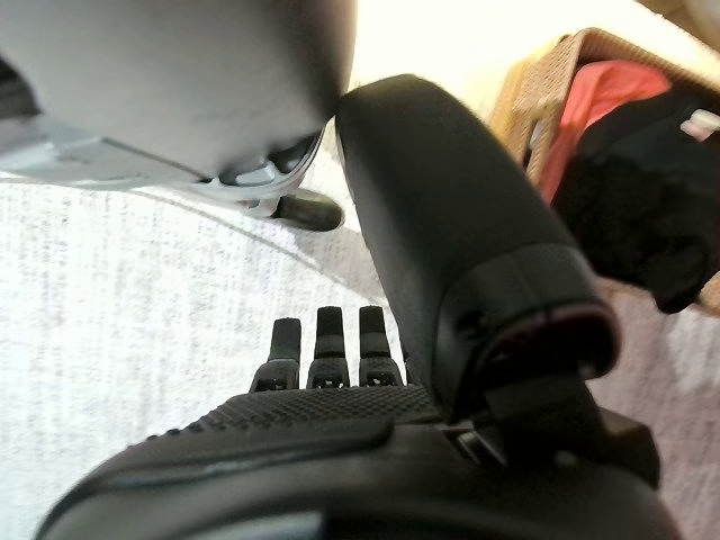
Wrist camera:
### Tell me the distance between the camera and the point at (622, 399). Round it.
94 centimetres

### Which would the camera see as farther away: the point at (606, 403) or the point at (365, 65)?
the point at (606, 403)

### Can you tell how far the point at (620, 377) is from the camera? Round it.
93 centimetres

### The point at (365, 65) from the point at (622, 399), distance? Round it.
108 centimetres

